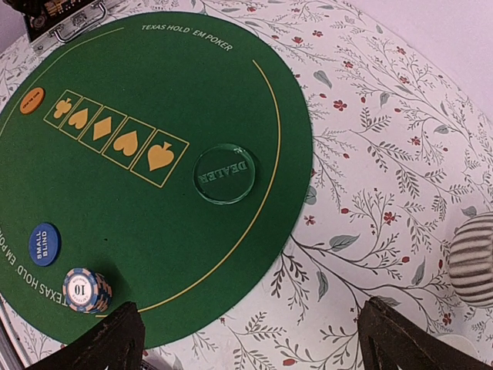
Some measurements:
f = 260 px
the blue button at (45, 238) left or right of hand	left
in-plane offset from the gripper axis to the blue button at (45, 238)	0.220 m to the left; 0.061 m down
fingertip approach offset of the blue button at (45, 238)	0.114 m
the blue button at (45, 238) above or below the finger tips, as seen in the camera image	above
